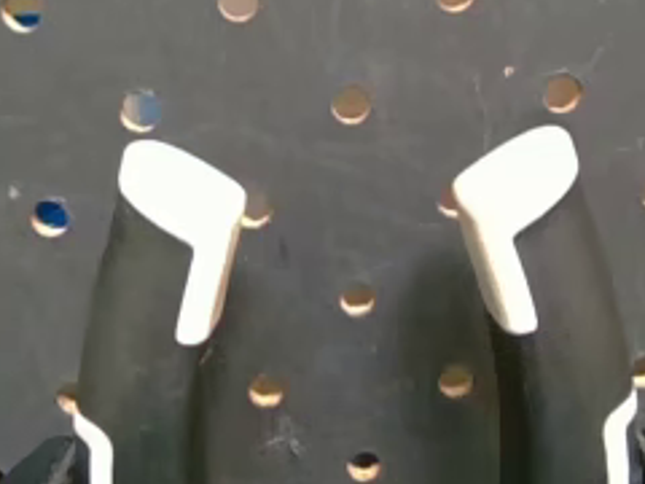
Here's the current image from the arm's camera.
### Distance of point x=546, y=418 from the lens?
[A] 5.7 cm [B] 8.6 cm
[B]

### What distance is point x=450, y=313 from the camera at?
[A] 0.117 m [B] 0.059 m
[A]

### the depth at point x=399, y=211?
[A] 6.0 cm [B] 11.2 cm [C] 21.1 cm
[B]

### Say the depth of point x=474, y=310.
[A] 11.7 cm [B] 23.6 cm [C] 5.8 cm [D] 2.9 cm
[A]

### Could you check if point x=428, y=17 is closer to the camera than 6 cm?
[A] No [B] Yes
[A]

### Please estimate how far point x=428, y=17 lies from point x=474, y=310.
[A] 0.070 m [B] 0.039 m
[B]

